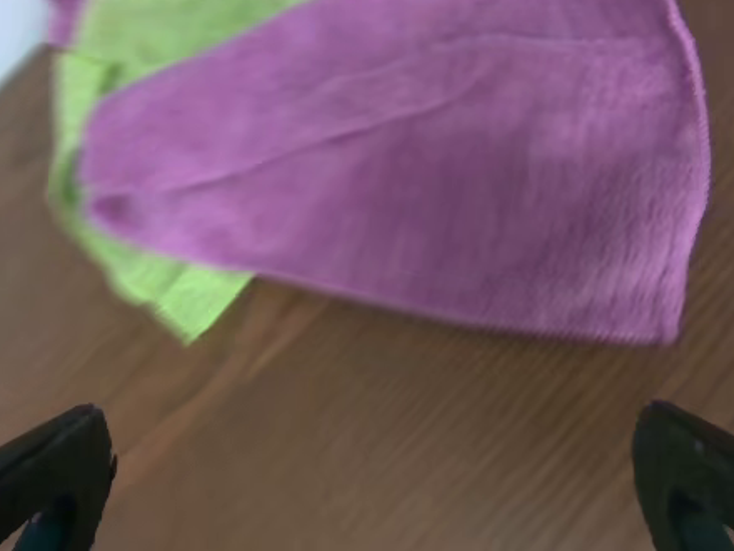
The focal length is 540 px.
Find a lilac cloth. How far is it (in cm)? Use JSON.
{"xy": [436, 151], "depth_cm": 25.7}
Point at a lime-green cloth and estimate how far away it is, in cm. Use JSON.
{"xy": [90, 80], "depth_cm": 34.4}
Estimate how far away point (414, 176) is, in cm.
25.8
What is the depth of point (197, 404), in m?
0.261
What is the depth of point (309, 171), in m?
0.268
